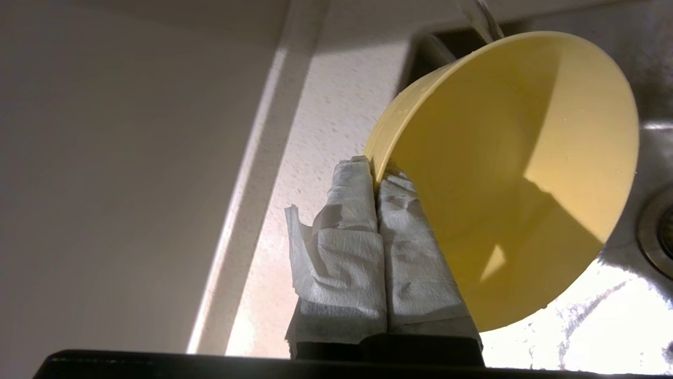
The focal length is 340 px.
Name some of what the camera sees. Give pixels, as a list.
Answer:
- bowl [516, 173]

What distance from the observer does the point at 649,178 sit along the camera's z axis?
359mm
